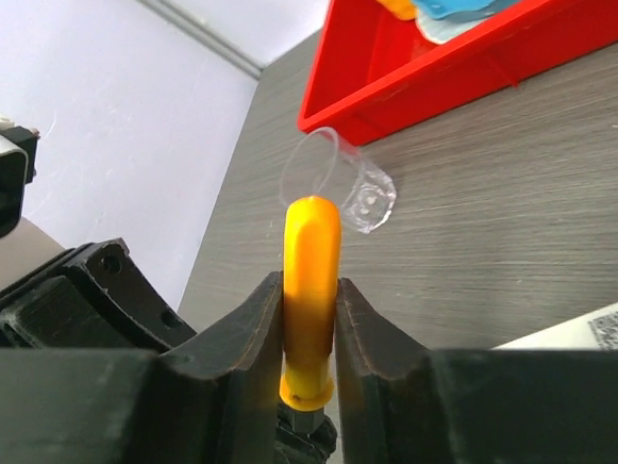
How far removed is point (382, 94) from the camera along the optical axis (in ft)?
1.19

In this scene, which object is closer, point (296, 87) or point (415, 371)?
point (415, 371)

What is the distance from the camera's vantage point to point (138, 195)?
0.78 meters

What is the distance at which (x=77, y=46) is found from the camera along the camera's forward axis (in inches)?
28.81

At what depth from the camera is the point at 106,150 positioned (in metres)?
0.75

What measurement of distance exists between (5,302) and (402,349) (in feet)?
0.45

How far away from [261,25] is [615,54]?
0.65 m

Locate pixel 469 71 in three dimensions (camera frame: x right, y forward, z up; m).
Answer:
(0.128, 0.329, 0.128)

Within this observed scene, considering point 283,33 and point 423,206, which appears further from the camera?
point 283,33

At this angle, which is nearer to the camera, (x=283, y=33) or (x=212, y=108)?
(x=283, y=33)

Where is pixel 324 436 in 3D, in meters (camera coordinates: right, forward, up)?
(0.006, 0.158, -0.078)

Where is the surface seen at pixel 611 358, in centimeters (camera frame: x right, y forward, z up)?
(2.4, 3.3, -1.0)

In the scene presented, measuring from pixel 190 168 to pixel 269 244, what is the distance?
0.35 m

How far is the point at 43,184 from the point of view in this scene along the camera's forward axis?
698 mm

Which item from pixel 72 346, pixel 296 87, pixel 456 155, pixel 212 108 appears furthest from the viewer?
pixel 212 108

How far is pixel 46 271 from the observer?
0.520 ft

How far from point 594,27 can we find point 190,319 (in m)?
0.64

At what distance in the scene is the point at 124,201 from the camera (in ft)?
2.52

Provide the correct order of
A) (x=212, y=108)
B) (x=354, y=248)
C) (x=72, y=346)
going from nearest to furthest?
(x=72, y=346) → (x=354, y=248) → (x=212, y=108)

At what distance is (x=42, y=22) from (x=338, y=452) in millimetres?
800

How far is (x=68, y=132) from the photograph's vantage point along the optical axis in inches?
28.41

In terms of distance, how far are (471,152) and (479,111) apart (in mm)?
42

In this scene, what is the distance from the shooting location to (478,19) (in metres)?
0.34
